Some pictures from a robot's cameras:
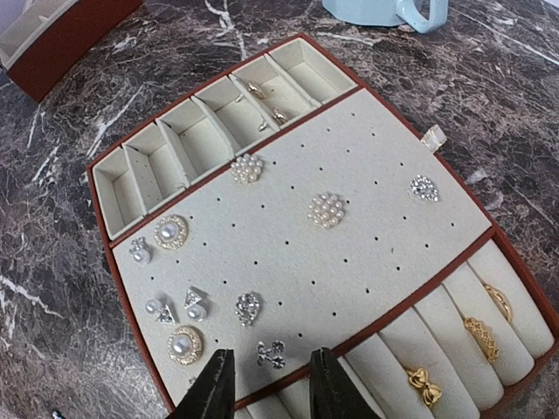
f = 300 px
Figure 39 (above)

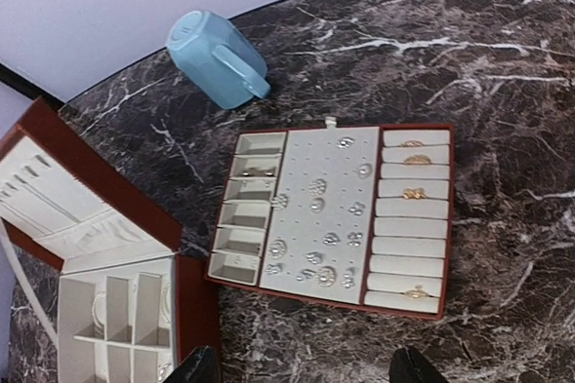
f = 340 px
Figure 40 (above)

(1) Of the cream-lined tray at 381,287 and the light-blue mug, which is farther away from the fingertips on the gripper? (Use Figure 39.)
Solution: The light-blue mug
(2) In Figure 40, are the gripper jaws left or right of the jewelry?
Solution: Left
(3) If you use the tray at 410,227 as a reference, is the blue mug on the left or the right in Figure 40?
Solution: Left
